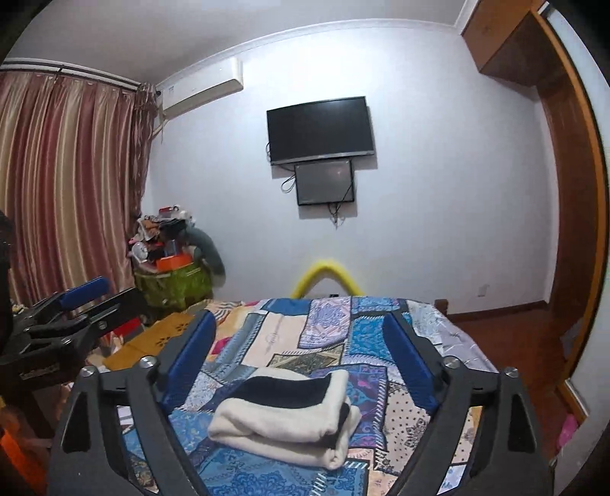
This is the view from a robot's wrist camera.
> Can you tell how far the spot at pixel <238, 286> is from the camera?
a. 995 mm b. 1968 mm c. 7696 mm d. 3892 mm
b.
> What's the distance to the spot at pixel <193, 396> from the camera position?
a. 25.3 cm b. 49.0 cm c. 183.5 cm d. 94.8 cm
b.
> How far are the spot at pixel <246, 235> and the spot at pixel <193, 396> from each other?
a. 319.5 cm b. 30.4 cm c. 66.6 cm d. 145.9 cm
d.
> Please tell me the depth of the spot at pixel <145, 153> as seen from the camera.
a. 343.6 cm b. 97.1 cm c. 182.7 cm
c.
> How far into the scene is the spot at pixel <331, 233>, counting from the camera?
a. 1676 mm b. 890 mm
a.
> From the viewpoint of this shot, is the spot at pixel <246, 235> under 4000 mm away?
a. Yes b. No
a.
